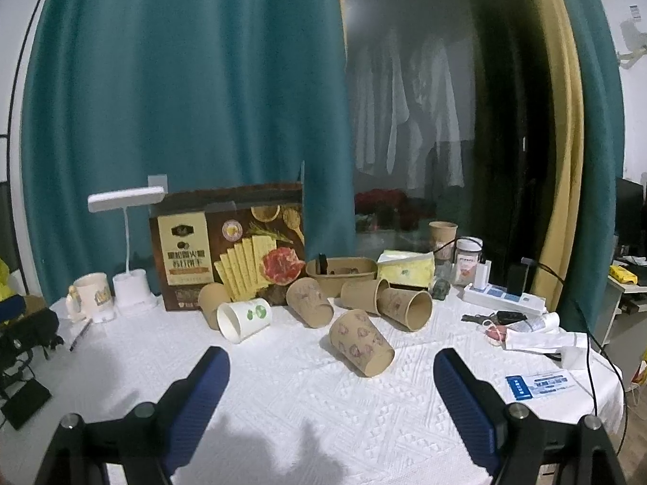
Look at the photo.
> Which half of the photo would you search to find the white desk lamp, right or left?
left
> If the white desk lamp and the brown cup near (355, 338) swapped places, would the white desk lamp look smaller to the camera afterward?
no
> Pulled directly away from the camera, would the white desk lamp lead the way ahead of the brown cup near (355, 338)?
yes
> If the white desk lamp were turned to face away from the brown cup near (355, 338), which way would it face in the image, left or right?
left
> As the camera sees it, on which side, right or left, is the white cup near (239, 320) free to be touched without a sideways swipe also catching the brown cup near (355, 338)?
left
